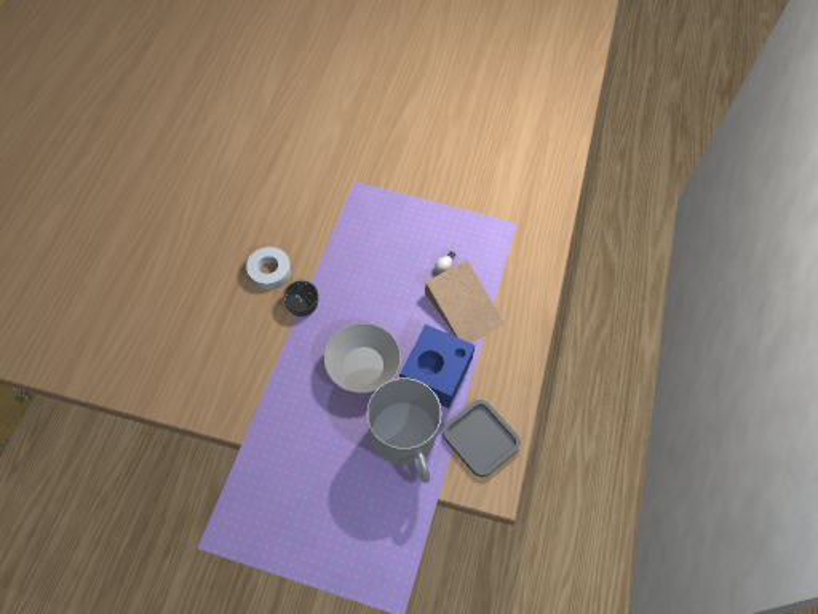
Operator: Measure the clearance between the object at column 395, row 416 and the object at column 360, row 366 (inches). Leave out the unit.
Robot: 0.7
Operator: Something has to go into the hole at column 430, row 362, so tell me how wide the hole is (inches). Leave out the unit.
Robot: 1.5
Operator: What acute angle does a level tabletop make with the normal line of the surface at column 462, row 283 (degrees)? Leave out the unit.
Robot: 71
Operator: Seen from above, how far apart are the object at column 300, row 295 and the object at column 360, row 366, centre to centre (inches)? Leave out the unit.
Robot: 5.6
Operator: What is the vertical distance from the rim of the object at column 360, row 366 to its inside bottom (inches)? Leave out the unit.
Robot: 1.2
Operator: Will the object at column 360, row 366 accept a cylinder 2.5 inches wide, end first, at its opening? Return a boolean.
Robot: True
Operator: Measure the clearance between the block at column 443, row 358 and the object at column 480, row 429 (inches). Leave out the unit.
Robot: 0.6
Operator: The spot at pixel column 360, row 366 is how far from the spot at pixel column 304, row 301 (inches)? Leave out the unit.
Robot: 5.6
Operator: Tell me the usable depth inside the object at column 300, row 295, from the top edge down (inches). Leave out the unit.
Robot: 0.9
